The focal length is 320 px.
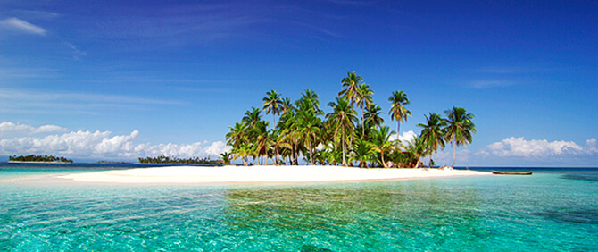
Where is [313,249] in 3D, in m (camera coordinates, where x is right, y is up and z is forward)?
(0.38, -3.19, 8.21)

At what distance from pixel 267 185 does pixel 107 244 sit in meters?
18.7

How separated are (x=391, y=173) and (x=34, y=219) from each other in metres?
40.6

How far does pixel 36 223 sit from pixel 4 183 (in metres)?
23.9

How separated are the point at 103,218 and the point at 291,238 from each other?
7641mm

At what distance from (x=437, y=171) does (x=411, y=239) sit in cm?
5293

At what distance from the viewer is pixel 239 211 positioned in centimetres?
1373

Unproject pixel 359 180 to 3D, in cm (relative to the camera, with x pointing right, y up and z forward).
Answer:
(651, -593, 3431)

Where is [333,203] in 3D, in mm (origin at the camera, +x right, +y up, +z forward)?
(1758, -3949, 16250)

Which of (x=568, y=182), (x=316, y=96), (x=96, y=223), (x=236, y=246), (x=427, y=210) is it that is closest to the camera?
(x=236, y=246)

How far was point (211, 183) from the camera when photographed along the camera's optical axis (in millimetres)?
27984

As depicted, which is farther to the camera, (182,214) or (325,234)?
(182,214)

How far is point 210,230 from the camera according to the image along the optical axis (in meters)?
10.3

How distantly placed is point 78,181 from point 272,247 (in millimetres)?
28944

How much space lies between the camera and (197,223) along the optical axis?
36.8 feet

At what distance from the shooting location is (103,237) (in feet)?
30.6

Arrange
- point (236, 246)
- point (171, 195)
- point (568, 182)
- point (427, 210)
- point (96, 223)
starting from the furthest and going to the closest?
point (568, 182), point (171, 195), point (427, 210), point (96, 223), point (236, 246)

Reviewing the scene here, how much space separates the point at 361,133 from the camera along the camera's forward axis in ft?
213

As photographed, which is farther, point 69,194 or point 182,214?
point 69,194

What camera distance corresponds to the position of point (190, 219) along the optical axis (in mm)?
11977

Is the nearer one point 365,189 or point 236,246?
point 236,246

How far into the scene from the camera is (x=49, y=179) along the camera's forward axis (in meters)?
33.3

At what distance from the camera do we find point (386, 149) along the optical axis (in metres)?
58.8
